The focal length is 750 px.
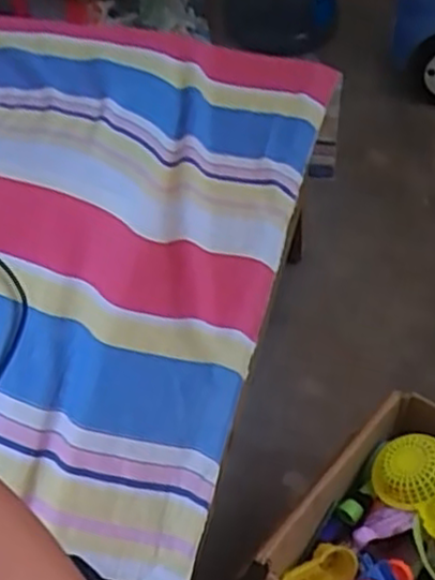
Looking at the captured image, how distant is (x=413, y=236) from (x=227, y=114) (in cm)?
47.9

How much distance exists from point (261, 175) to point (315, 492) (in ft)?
1.28

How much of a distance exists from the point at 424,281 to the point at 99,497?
77.7cm

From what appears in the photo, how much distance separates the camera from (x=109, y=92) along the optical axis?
3.218 feet

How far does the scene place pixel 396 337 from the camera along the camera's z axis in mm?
1184

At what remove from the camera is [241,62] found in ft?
3.60

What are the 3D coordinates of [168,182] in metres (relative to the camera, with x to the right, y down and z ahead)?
(-0.053, -0.121, 0.903)

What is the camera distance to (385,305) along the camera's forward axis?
1.22 m

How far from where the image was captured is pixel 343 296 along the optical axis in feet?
4.08

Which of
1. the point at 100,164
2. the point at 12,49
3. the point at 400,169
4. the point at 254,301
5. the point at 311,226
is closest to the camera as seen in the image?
the point at 254,301

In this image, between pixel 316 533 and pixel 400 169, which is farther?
pixel 400 169

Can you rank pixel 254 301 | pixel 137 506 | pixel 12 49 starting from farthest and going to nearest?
pixel 12 49
pixel 254 301
pixel 137 506

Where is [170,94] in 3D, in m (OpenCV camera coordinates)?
(-0.055, -0.242, 1.002)

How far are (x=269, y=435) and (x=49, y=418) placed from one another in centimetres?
43.0

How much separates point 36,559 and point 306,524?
0.43 m

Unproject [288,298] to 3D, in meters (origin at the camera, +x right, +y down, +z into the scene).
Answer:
(0.116, 0.014, 1.224)

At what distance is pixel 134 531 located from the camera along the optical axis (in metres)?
0.62

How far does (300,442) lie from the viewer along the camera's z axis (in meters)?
1.03

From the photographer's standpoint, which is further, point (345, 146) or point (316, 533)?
point (345, 146)

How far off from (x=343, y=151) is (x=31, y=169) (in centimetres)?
68.1

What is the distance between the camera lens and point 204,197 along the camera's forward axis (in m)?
0.89

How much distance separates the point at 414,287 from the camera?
124.4 centimetres
